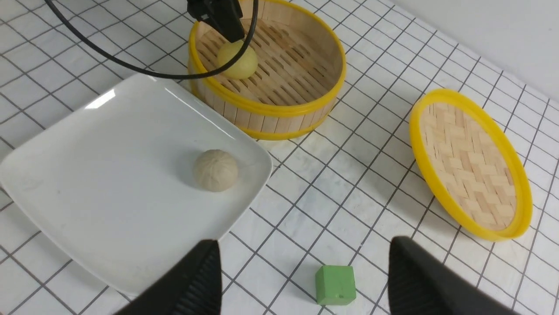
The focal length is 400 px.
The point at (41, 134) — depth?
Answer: 45.8 cm
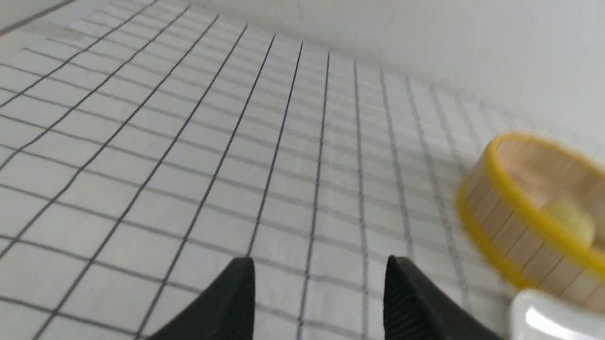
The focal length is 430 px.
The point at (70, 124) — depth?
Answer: 39.2 cm
